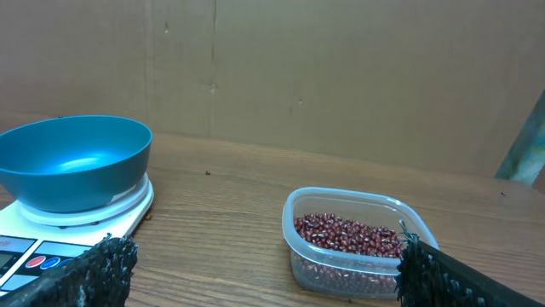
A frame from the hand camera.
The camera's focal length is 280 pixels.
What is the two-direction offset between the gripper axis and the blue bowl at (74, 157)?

left: 28.2 centimetres, then down: 9.9 centimetres

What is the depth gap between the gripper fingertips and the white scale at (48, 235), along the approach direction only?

15.8 centimetres

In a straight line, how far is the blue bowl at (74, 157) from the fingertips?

41.0 centimetres

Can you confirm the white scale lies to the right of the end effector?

no

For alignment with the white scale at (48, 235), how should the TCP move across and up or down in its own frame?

left: 24.1 centimetres, then down: 13.4 centimetres

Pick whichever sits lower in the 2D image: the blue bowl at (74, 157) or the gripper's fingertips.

the gripper's fingertips

